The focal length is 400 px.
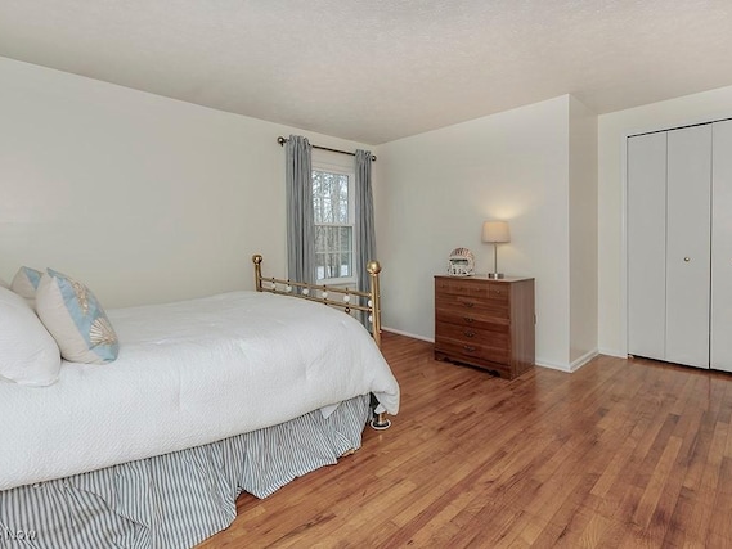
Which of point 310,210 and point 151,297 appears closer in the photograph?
point 151,297

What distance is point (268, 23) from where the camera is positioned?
2.28m

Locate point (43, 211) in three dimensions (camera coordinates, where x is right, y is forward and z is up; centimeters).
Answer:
(-227, 289, 44)

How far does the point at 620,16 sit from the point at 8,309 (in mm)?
3125

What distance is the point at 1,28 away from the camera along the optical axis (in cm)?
237

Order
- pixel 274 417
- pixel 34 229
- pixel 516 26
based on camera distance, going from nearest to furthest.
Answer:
pixel 274 417, pixel 516 26, pixel 34 229

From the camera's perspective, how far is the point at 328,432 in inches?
85.5

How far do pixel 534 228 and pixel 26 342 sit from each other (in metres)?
3.63

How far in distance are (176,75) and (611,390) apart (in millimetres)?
4034

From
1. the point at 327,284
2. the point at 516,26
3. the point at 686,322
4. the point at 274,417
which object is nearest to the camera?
the point at 274,417

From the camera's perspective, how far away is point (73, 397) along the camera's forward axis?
54.0 inches

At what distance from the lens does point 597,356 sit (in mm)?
3941

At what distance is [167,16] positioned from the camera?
2.20m

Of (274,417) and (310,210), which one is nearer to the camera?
(274,417)

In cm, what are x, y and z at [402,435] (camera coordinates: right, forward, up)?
(22, 240, -97)

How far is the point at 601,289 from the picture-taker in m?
3.99

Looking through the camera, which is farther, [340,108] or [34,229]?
[340,108]

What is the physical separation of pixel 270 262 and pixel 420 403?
2.13 meters

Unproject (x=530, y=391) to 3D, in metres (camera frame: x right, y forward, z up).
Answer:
(1.28, 3.07, -0.91)

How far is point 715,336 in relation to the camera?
338 cm

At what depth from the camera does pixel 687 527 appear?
1.57 metres

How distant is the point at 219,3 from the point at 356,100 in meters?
1.58

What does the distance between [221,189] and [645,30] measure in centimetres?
337
